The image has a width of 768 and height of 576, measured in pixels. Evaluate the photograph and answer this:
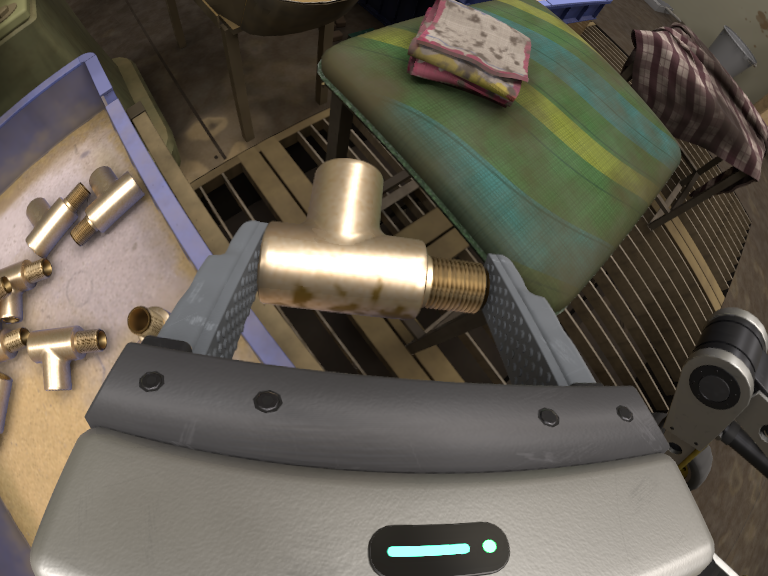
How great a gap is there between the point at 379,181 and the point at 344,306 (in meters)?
0.054

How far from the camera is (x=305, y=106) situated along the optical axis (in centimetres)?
75.3

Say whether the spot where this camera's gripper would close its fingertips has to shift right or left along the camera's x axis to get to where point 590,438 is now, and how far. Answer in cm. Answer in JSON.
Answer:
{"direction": "right", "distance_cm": 4.1}

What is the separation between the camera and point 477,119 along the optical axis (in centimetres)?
27.9

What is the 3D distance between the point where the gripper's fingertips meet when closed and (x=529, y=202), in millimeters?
166

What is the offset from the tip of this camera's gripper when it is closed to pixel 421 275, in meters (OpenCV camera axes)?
(0.016, 0.007, -0.017)

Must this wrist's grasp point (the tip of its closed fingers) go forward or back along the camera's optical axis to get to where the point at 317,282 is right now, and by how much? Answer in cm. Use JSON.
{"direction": "back", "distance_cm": 2.1}

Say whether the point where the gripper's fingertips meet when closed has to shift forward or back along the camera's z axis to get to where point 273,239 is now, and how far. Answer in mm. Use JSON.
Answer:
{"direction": "back", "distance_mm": 23}

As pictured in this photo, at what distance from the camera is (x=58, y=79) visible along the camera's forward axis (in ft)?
0.886

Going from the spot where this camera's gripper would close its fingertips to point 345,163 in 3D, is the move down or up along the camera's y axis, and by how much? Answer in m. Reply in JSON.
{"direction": "up", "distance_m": 0.037}

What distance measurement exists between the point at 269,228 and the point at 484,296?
85 millimetres

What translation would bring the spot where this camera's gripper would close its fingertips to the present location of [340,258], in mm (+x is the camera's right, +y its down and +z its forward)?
(-13, 1, -21)

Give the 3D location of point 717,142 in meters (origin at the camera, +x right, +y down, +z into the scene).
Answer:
(0.701, -0.306, 0.546)

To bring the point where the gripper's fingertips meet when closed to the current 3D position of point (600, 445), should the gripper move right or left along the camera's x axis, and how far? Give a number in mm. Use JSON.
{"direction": "right", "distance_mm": 43}

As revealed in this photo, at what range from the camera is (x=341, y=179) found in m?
0.142

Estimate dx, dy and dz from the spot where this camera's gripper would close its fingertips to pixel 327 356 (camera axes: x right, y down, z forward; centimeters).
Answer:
(-12.4, 16.5, 69.0)

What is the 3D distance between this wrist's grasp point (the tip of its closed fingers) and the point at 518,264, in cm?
13.7

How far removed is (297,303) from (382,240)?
0.039 m

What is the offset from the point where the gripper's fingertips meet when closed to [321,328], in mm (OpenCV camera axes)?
(-139, 103, 704)

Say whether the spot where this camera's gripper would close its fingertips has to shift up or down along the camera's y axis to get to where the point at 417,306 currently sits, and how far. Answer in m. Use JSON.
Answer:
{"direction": "down", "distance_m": 0.018}
